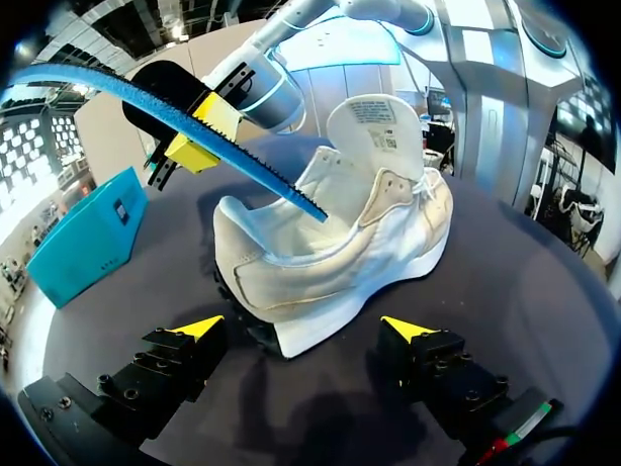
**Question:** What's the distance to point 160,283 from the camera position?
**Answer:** The depth is 24 cm.

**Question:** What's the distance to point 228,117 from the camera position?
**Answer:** The depth is 10 cm.

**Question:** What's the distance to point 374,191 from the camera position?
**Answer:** The depth is 13 cm.

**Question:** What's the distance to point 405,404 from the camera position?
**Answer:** The depth is 11 cm.

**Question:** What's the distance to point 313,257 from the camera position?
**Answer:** The depth is 12 cm.

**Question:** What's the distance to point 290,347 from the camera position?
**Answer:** The depth is 15 cm.

